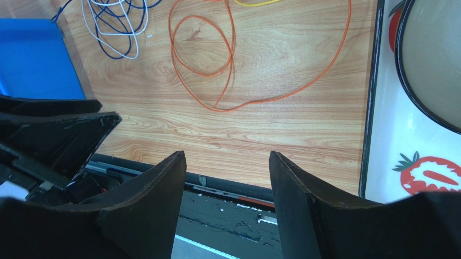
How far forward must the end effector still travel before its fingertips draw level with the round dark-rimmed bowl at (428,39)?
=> 0.055 m
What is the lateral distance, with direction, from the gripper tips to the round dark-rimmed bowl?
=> 0.128 m right
